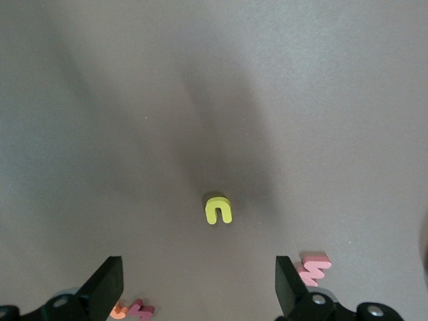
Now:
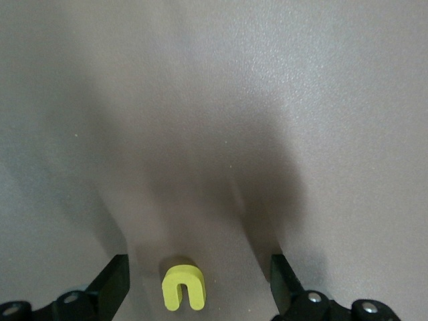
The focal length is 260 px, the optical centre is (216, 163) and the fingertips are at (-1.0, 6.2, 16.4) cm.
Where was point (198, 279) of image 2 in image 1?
[227, 204]
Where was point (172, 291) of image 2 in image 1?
[211, 212]
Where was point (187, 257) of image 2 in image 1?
[220, 192]
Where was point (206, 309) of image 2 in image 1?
[233, 222]
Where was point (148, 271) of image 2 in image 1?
[194, 202]
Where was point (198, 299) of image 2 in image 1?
[228, 217]
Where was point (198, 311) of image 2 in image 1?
[228, 223]
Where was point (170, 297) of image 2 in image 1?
[210, 216]
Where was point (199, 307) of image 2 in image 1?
[229, 221]
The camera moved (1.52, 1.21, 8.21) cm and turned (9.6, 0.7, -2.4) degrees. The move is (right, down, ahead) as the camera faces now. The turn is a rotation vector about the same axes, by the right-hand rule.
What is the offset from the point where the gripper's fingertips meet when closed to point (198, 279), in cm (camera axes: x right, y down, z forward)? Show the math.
Same point in image 1: (227, 204)
Lens distortion: small
Without the rotation = (227, 204) rotated by (-9.6, -0.7, 2.4) degrees = (221, 251)
Shift in y = 251 - 279 = -28 px
Pixels from centre = 251 - 163 = 88 px
Depth = (focal length * move down - pixels from centre * move ahead) / shift = (260 * 1.21 - 88 * 8.21) / (-28) = (314.6 - 722.48) / (-28) = -407.88 / (-28) = 14.6 cm
Right of the camera = (x - centre x) * depth / focal length = (198 - 216) * 14.6 / 260 = -1.0 cm
Down from the camera = (y - centre y) * depth / focal length = (279 - 163) * 14.6 / 260 = 6.5 cm
Offset = (right, down, depth) - fingertips = (-1.0, 6.5, 14.6) - (-1.0, 6.2, 16.4) = (0.0, 0.3, -1.8) cm
Between the fingers? yes
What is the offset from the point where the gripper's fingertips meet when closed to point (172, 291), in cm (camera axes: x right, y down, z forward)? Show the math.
Same point in image 1: (211, 212)
Lens distortion: small
Without the rotation = (211, 212) rotated by (-9.6, -0.7, 2.4) degrees = (204, 259)
Shift in x = 204 - 172 = 32 px
Pixels from centre = 204 - 216 = -12 px
Depth = (focal length * move right - pixels from centre * move ahead) / shift = (260 * 1.52 - (-12) * 8.21) / 32 = (395.2 - (-98.52)) / 32 = 493.72 / 32 = 15.4 cm
Right of the camera = (x - centre x) * depth / focal length = (172 - 216) * 15.4 / 260 = -2.6 cm
Down from the camera = (y - centre y) * depth / focal length = (291 - 163) * 15.4 / 260 = 7.6 cm
Offset = (right, down, depth) - fingertips = (-2.6, 7.6, 15.4) - (-1.0, 6.2, 16.4) = (-1.6, 1.4, -1.0) cm
Between the fingers? maybe
